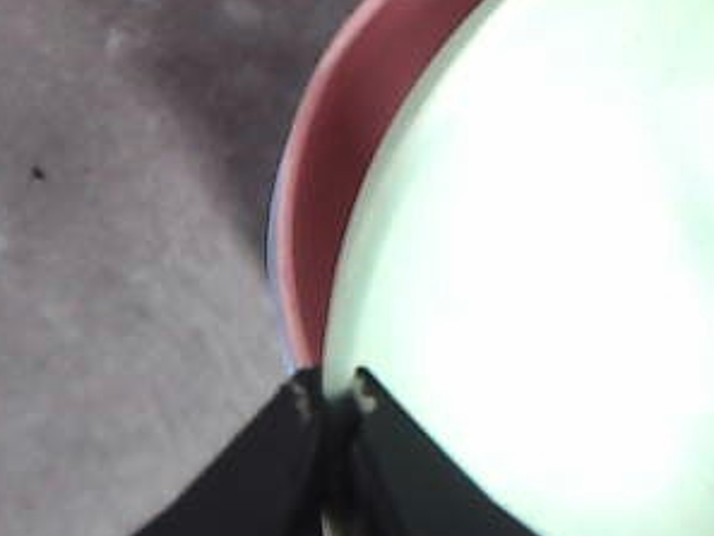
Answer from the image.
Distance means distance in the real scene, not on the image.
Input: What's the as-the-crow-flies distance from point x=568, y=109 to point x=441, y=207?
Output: about 0.024 metres
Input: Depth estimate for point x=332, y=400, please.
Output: about 0.122 metres
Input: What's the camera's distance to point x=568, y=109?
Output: about 0.155 metres
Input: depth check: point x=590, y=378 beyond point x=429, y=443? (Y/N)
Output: Y
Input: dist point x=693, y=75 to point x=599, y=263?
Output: about 0.032 metres
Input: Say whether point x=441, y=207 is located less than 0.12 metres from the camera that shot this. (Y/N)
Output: N
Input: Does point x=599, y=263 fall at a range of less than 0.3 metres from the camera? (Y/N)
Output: Y
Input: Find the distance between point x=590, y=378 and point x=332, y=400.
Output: about 0.065 metres
